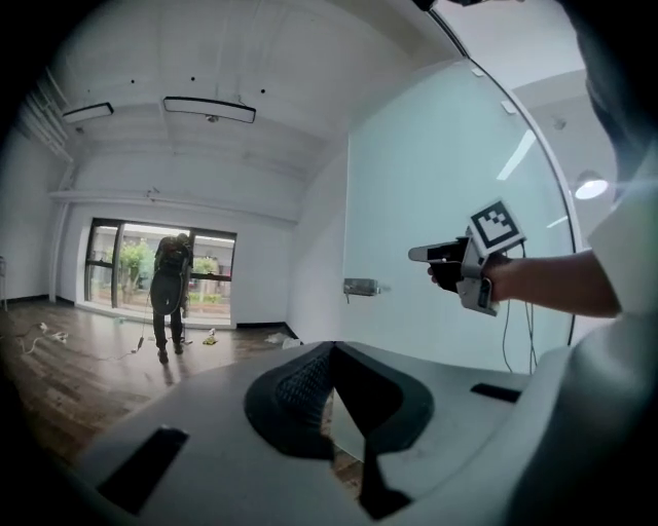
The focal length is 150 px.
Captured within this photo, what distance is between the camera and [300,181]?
9.337 ft

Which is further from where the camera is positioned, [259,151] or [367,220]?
[259,151]

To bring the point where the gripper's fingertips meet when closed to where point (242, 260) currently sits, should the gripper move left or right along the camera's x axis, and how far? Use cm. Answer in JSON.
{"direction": "left", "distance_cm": 156.5}

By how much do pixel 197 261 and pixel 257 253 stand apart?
3.655 ft

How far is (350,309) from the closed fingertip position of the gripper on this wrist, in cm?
63.8

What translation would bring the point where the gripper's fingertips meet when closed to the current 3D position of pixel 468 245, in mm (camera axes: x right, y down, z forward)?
(179, -79, 60)

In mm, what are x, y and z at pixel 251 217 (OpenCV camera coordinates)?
(-1403, -829, 2520)

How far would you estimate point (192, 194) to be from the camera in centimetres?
193.0

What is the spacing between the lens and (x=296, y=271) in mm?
2539

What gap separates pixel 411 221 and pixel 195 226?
10.123ft

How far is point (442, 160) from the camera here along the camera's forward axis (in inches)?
17.36

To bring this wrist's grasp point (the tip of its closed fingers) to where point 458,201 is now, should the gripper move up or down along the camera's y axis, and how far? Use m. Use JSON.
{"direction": "up", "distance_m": 0.260}

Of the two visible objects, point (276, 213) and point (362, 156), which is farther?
point (276, 213)

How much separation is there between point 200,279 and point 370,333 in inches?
117.88

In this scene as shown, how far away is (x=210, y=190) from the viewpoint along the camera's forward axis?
207.6 cm

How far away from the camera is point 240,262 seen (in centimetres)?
250.3

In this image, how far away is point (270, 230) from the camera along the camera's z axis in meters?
2.760

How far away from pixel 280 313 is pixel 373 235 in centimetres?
272.0

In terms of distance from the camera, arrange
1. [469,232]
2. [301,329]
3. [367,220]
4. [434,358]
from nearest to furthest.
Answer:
[469,232], [434,358], [367,220], [301,329]

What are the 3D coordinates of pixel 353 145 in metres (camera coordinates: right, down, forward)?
(0.134, -0.705, 0.785)

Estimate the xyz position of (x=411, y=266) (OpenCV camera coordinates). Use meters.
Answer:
(0.295, 0.010, 0.527)

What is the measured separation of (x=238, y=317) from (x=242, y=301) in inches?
12.40

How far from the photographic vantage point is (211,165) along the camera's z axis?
2.030 meters

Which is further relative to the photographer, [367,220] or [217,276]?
[217,276]

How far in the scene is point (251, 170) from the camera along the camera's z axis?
2.384 metres

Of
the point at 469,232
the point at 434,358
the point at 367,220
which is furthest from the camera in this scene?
the point at 367,220

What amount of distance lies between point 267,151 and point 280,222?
131.5 centimetres
